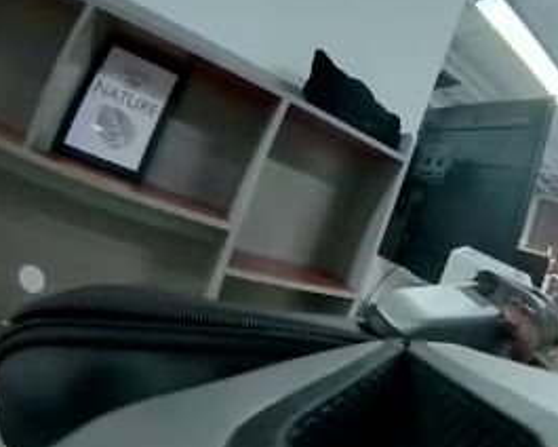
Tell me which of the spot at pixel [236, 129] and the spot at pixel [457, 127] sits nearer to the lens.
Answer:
The spot at pixel [236, 129]
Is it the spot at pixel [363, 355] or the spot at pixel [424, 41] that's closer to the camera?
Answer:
The spot at pixel [363, 355]
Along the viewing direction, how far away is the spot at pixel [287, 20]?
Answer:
About 561 millimetres
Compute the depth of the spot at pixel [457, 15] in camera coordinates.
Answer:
About 653 millimetres
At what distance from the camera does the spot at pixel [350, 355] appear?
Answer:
About 102 millimetres
